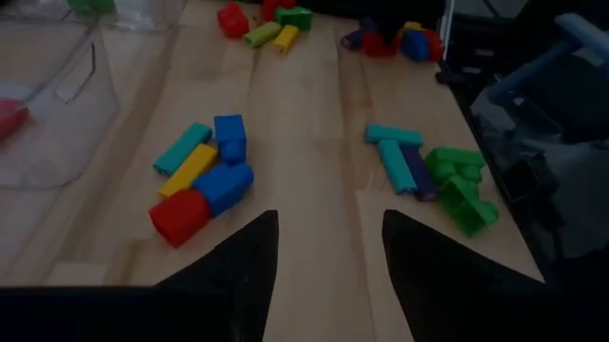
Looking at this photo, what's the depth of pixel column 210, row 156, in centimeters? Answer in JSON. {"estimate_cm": 33.8}
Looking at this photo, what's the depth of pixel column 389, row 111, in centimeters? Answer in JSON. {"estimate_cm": 46.5}
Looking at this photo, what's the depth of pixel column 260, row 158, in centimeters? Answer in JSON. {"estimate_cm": 36.9}
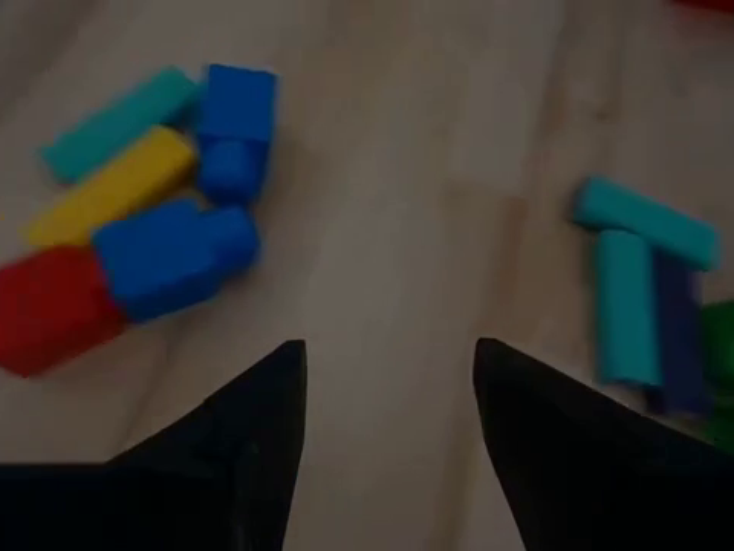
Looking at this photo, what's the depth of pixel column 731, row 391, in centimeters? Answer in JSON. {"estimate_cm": 22.8}
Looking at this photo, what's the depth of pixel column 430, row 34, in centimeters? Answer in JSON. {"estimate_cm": 30.2}
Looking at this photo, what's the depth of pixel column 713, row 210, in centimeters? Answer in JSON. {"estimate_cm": 29.4}
